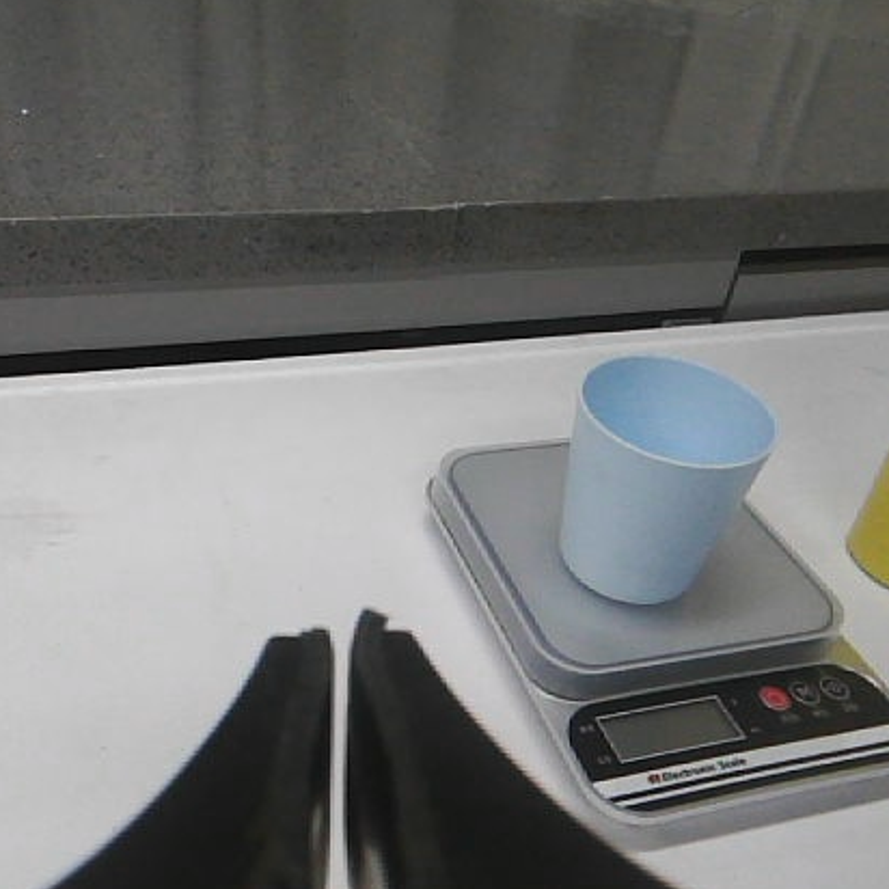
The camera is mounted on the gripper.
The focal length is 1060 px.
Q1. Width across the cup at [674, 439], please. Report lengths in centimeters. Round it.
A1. 7 centimeters.

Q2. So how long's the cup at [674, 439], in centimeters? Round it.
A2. 10 centimeters.

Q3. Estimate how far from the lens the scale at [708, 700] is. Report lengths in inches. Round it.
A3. 17 inches.

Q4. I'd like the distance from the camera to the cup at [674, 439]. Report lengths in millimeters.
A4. 448 millimeters.

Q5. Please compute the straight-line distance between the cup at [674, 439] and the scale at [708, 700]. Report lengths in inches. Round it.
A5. 4 inches.

